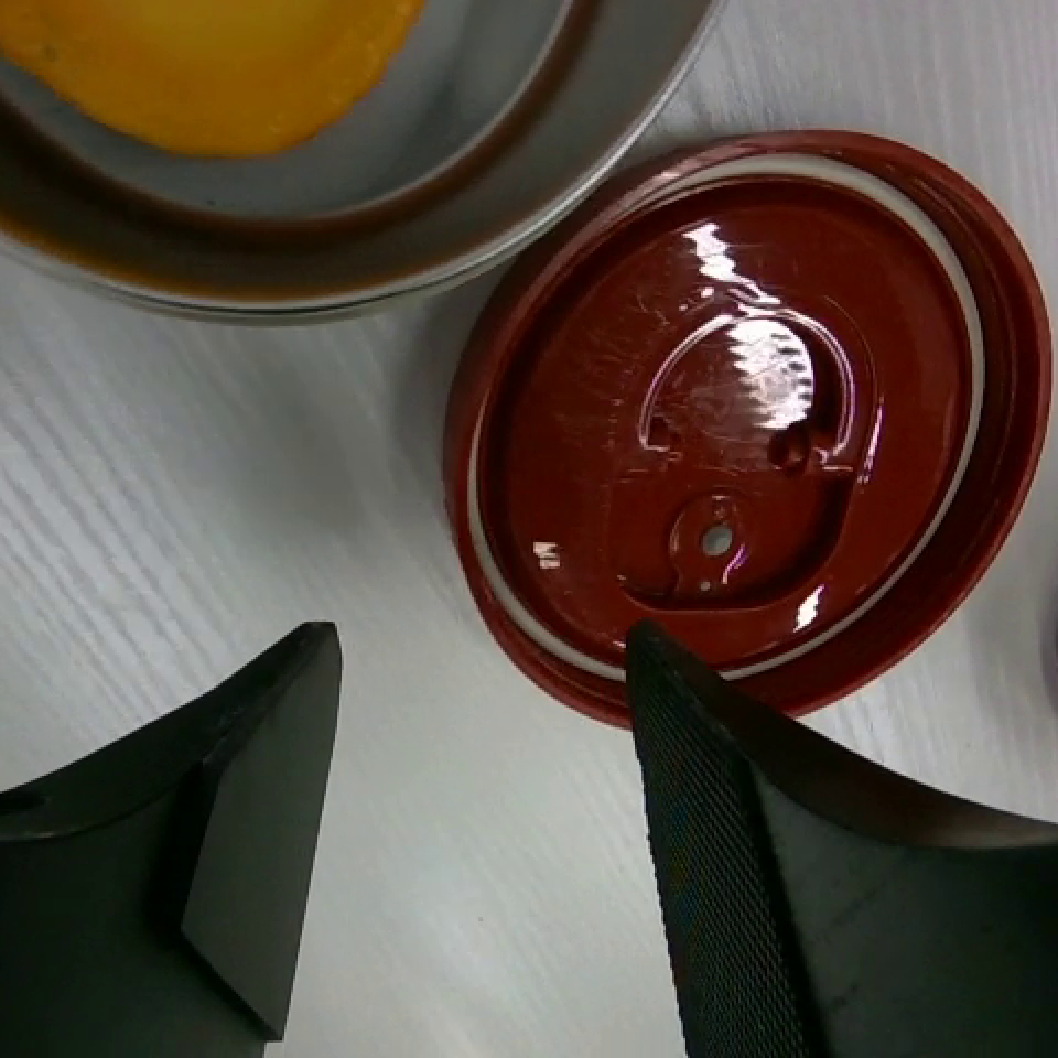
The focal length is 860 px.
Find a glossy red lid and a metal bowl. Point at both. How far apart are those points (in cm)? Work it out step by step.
Glossy red lid: at (730, 391), depth ≈ 16.1 cm
Metal bowl: at (510, 104), depth ≈ 13.5 cm
Offset across the image ≈ 5.9 cm
Depth offset = 16.1 - 13.5 = 2.6 cm
Straight-line distance = sqrt(offset across the image^2 + depth offset^2) = sqrt(5.9^2 + 2.6^2) = 6.4 cm
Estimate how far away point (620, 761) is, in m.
0.201
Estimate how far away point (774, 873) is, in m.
0.072
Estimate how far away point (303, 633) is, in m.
0.137
